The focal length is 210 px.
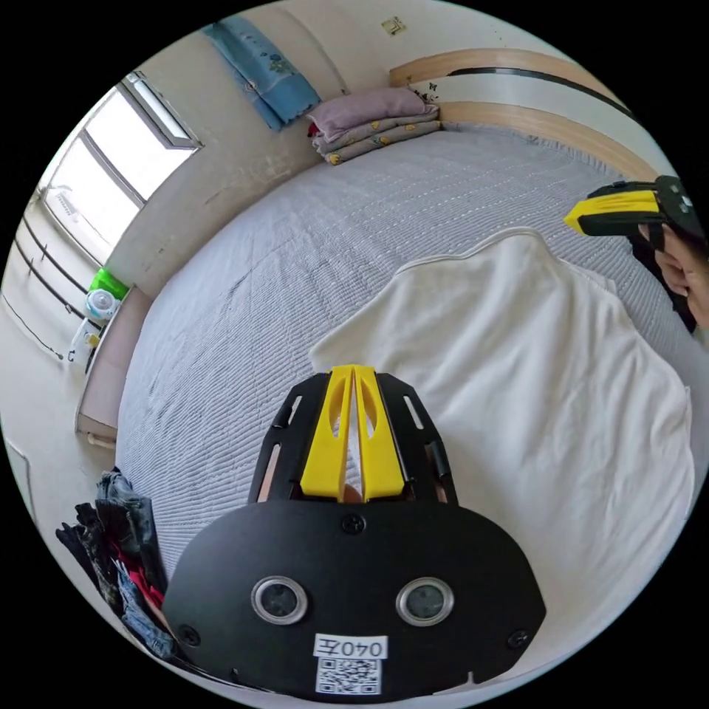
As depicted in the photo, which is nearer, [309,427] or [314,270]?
[309,427]

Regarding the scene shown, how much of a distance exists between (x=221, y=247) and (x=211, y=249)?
0.599 feet

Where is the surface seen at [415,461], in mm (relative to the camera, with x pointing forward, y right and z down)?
(68, 21, 36)

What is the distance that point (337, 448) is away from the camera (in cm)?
7.3

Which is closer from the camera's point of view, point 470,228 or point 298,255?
point 470,228

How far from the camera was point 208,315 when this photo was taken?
47.1cm

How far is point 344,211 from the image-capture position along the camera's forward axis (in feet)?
1.42

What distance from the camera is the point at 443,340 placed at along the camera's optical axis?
0.19m

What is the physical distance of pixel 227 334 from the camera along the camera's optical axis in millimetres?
382

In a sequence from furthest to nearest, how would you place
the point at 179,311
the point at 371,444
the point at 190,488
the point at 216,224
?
the point at 216,224
the point at 179,311
the point at 190,488
the point at 371,444

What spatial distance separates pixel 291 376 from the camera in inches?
10.58

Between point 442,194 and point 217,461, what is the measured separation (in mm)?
649

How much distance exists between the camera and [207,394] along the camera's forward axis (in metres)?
0.33

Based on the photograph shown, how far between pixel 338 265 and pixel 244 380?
248mm

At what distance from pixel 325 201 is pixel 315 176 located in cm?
47.8

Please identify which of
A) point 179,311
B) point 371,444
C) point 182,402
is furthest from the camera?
point 179,311

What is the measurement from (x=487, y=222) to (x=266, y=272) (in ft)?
1.52

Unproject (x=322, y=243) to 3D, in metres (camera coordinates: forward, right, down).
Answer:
(0.394, -0.073, -0.249)

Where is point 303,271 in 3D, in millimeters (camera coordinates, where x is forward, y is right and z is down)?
(368, -101, -172)

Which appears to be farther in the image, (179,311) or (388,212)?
(179,311)

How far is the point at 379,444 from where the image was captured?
0.245 ft

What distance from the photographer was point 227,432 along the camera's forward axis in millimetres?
271

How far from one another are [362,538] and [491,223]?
0.41 meters
